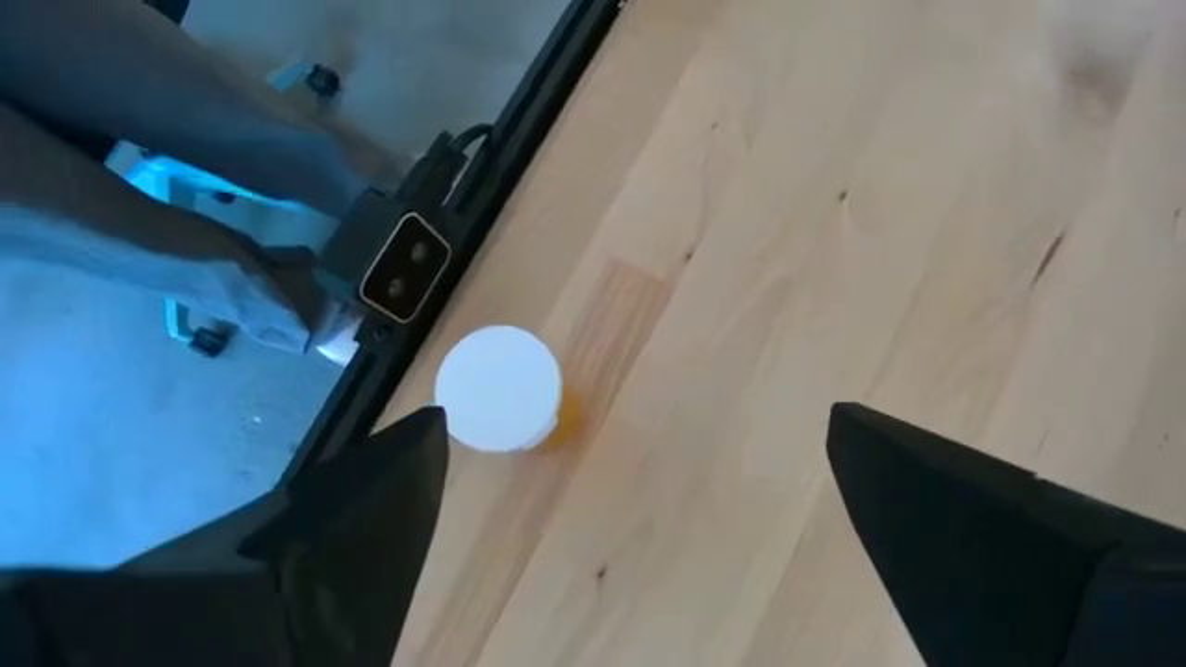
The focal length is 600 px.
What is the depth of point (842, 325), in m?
0.26
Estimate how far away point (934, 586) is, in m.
0.08
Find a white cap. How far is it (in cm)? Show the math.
Pixel: (501, 382)
Edges: (436, 389), (562, 389)
Size in the image = 562 − 436 = 126 px
True size ≈ 4.5 cm
Distance = focal length × true size / size in the image = 600 × 4.5 / 126 = 21.4 cm
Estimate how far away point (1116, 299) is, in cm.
24.6
